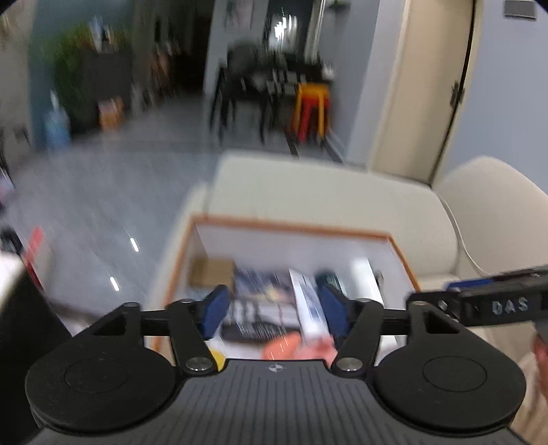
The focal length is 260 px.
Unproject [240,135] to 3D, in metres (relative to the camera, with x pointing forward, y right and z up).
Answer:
(2.379, -0.333, 0.885)

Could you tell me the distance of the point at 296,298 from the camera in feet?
1.14

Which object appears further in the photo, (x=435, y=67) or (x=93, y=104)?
(x=93, y=104)

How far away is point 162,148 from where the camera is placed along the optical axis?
1.98 metres

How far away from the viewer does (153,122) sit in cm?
258.9

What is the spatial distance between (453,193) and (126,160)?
2.06 m

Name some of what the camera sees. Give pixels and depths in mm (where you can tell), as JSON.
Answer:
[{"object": "box", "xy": [291, 225], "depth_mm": 339}, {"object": "pink can", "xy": [291, 346]}]

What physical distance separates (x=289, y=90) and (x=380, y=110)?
120.9 centimetres

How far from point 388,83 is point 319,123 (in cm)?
78.2

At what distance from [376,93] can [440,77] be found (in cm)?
62.7

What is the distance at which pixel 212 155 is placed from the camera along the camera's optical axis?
191.5cm

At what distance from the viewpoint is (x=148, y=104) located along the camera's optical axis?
3.54 metres

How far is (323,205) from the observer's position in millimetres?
517

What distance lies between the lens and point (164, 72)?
4078 mm

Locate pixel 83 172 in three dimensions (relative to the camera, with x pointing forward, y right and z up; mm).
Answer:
(1514, -1425, 406)

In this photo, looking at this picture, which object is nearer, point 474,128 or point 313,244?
point 313,244

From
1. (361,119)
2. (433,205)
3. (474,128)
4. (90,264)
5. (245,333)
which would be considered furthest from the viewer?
(361,119)

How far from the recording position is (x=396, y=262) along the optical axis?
330 mm
